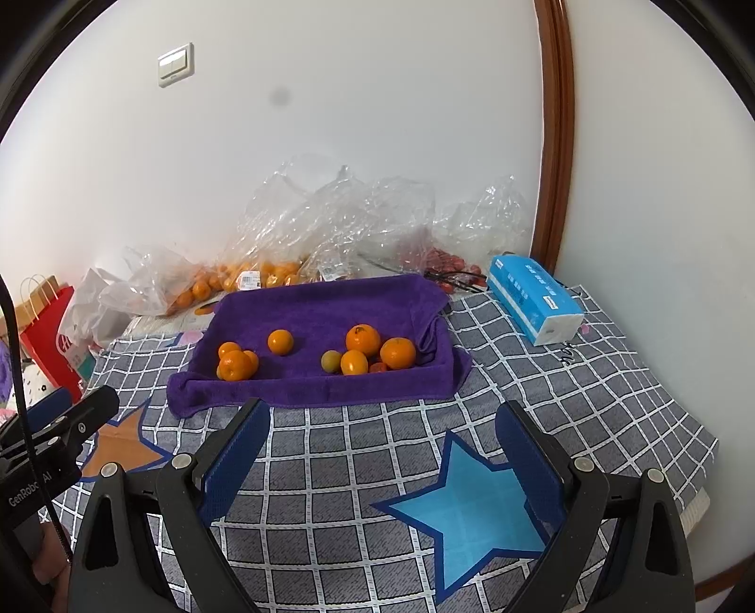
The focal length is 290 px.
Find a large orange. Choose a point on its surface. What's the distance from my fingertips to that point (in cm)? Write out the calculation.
Where the fingertips would meet: at (385, 401), depth ~ 12.9 cm
Large orange: at (363, 337), depth ~ 34.9 cm
Ahead = object depth - fingertip depth = 34.9 - 12.9 = 22.0 cm
Right of the fingertips ~ -2.5 cm
Down from the fingertips ~ -1.7 cm
Total distance = sqrt(ahead**2 + right**2 + down**2) = sqrt(22.0**2 + (-2.5)**2 + (-1.7)**2) = 22.2 cm
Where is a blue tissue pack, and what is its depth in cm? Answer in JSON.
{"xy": [543, 309], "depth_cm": 33.7}
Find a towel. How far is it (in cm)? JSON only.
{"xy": [405, 305], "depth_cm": 45.1}
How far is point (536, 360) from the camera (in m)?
0.34
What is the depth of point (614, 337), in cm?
37.2
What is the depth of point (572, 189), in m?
0.50
